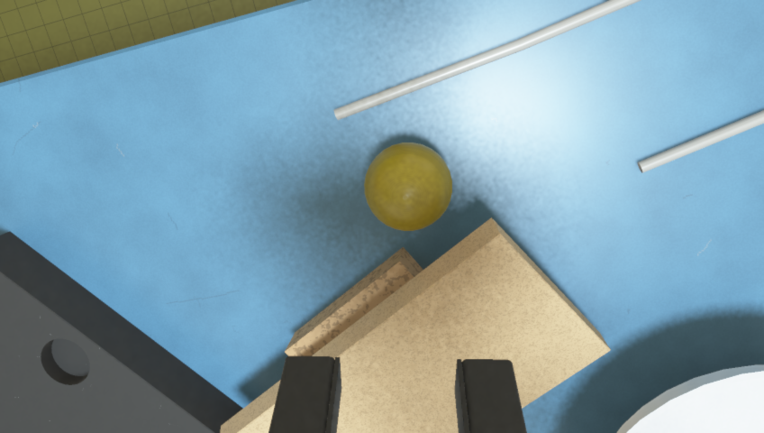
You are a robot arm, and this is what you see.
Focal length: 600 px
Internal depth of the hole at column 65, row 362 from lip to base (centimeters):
1
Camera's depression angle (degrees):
73
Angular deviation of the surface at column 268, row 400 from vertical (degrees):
20
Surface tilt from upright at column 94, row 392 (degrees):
90
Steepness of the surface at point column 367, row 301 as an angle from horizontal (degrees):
0
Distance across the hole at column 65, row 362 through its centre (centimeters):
3
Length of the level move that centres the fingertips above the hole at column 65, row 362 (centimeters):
20
